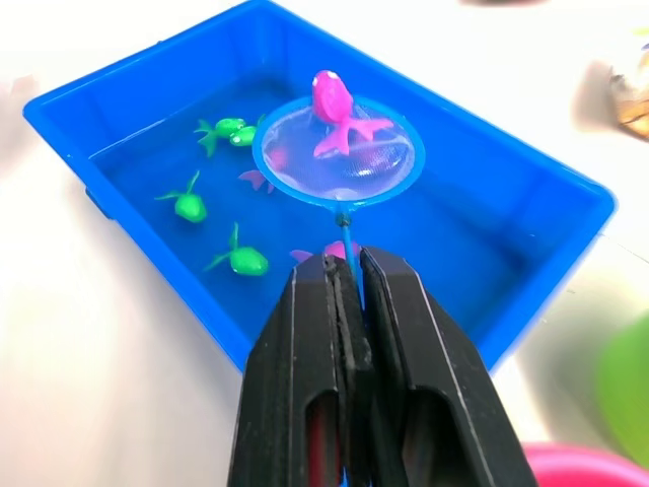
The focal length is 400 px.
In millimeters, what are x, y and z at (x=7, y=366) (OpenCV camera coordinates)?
(-192, 76, 236)

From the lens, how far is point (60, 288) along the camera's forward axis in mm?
265

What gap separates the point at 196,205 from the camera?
0.26 metres

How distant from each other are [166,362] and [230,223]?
9.4 centimetres

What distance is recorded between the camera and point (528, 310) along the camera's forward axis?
17.7 cm

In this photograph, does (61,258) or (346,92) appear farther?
(61,258)

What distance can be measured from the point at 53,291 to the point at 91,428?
100mm

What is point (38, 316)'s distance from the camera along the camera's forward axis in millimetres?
255

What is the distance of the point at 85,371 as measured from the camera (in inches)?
9.25

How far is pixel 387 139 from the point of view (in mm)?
178

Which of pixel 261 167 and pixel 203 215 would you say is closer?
pixel 261 167

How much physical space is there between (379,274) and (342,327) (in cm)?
1.4

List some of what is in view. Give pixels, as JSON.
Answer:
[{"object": "blue-rimmed net", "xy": [336, 153]}]

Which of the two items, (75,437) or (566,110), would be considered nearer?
(75,437)

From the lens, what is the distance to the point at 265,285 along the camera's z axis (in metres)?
0.24

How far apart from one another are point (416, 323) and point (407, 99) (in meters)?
0.22

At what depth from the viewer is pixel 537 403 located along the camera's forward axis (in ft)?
0.72

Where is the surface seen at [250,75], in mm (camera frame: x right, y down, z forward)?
(-63, -140, 337)
